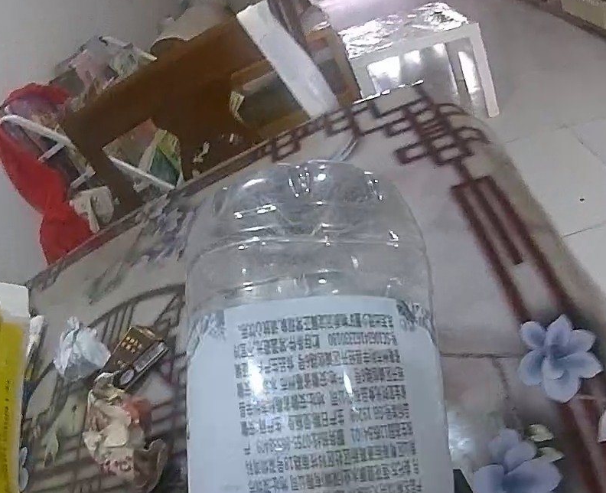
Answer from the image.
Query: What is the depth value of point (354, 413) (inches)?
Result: Approximately 3.2 in.
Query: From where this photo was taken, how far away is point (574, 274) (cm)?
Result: Around 31.3 cm.
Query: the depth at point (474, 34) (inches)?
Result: The camera is 65.9 in from point (474, 34).
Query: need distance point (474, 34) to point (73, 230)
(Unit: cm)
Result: They're about 158.7 cm apart.
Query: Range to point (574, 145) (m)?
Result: Roughly 1.574 m from the viewpoint.
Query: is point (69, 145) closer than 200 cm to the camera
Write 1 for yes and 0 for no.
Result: 1
